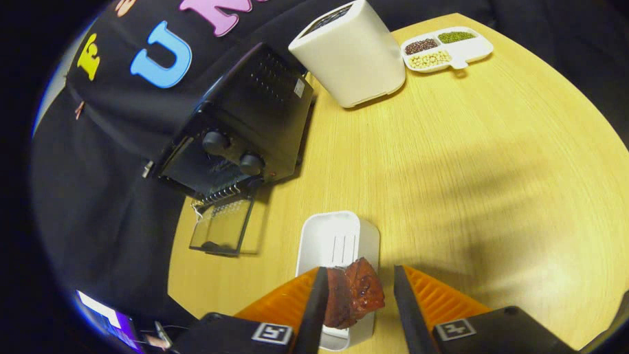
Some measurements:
camera depth of the black toaster oven near (240, 122): 28.8 centimetres.
the point at (374, 57) distance to camera: 26.6 centimetres.
the tall white container near (350, 54) z-depth: 26.2 centimetres.
the small white divided dish near (447, 49) distance from viewpoint: 27.1 centimetres.
closer to viewer the white rectangular tray near (336, 242) vs the point at (419, 201): The point at (419, 201).
the point at (360, 45) z distance from camera: 25.1 centimetres.
